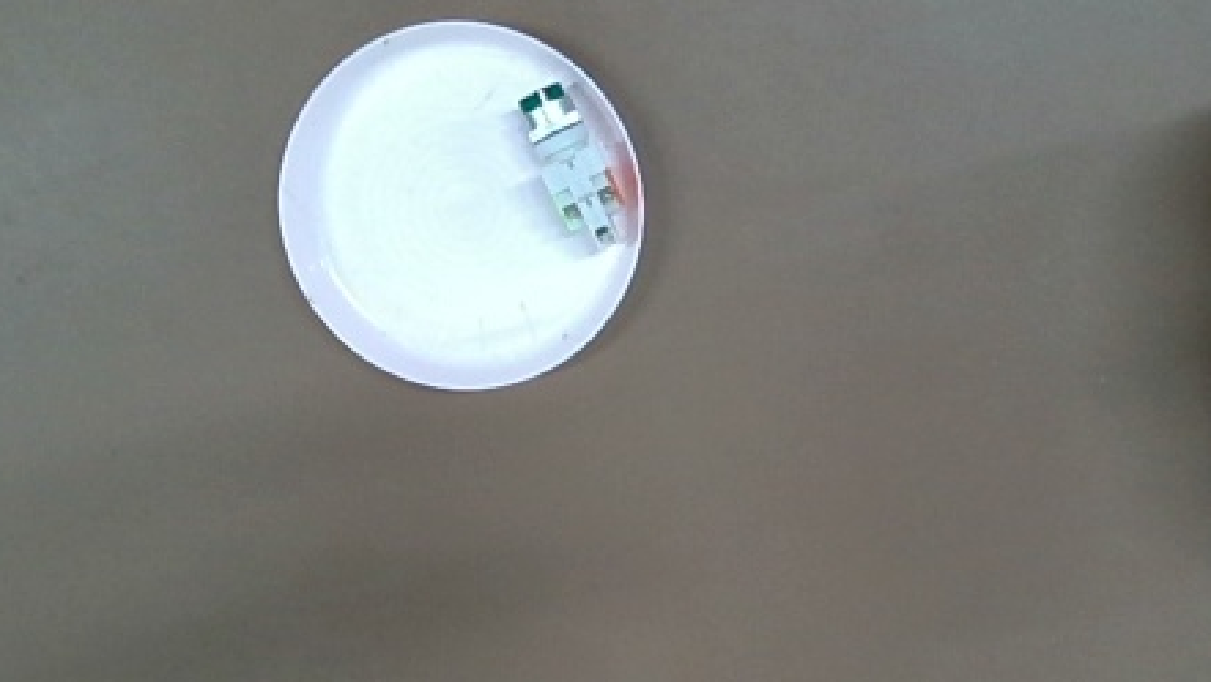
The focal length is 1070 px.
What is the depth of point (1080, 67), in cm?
53.3
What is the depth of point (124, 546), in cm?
59.6
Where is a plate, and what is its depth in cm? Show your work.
Position in the image: (431, 247)
Edge pixels: (461, 23), (461, 390)
Size in the image = 390 - 23 = 367 px
Physical size ≈ 18.7 cm
Depth = focal length × physical size / size in the image = 1070 × 18.7 / 367 = 54.5 cm
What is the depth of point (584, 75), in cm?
52.4
